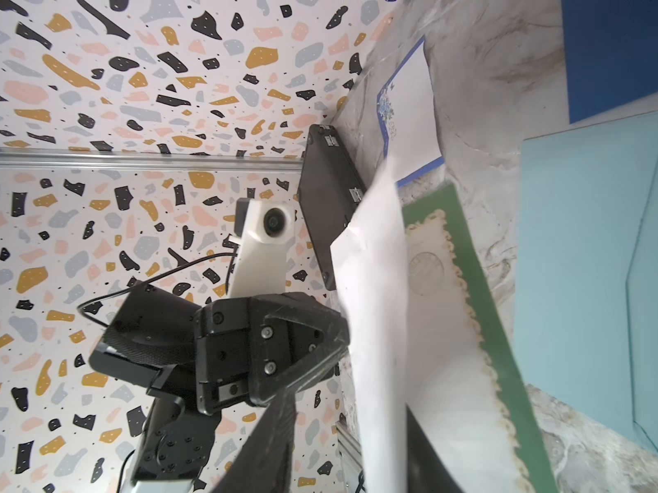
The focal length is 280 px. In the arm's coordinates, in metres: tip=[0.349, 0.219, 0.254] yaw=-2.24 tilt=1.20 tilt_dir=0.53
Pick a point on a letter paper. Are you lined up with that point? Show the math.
Letter paper: at (441, 298)
Going straight down, the gripper lands at: (461, 369)
Offset right in the picture ≈ -0.013 m
Offset up in the picture ≈ 0.024 m
Picture right, in the arm's axes = (cos(yaw), sin(yaw)) = (cos(-2.24), sin(-2.24)) = (-0.620, -0.784)
Picture up, in the arm's axes = (-sin(yaw), cos(yaw)) = (0.784, -0.620)
Move = offset right × picture right + offset up × picture up = -0.013 × (-0.620, -0.784) + 0.024 × (0.784, -0.620) = (0.027, -0.005) m
Goal = tip + move = (0.349, 0.219) + (0.027, -0.005) = (0.376, 0.214) m
Distance to move = √(0.027² + (-0.005)²) = 0.027 m
Lined up (within 0.02 m)? 0.027 ≥ 0.02, so no
